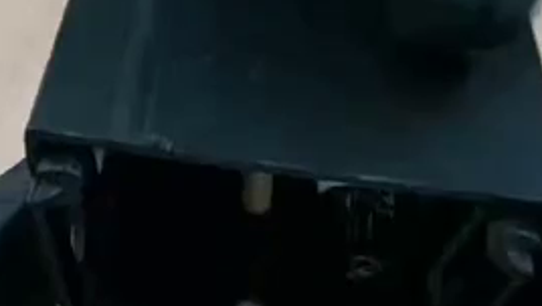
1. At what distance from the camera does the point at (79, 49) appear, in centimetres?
7.8 cm
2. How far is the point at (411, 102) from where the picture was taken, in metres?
0.080 m
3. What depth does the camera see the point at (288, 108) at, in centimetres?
7.7 cm
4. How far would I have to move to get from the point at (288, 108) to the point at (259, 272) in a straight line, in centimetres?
3.4 cm
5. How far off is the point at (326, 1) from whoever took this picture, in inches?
3.4 in
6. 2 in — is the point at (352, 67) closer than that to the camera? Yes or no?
no
